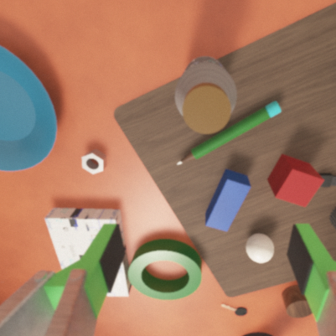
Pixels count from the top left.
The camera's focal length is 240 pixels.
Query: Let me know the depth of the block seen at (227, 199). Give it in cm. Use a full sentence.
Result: The estimated depth of the block seen at (227, 199) from the camera is 29.5 centimetres.
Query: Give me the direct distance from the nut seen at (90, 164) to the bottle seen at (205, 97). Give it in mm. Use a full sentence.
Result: distance from the nut seen at (90, 164) to the bottle seen at (205, 97) is roughly 222 millimetres
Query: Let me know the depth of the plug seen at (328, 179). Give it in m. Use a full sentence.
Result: Seen from the camera, the plug seen at (328, 179) lies at a depth of 0.283 metres.
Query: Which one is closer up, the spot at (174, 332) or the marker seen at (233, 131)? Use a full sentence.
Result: Of the spot at (174, 332) and the marker seen at (233, 131), the one in front from the camera's view is the marker seen at (233, 131).
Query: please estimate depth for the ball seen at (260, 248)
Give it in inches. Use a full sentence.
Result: The ball seen at (260, 248) has a depth from the camera of 12.6 inches.
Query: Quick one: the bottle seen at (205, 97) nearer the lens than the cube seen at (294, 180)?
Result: Yes.
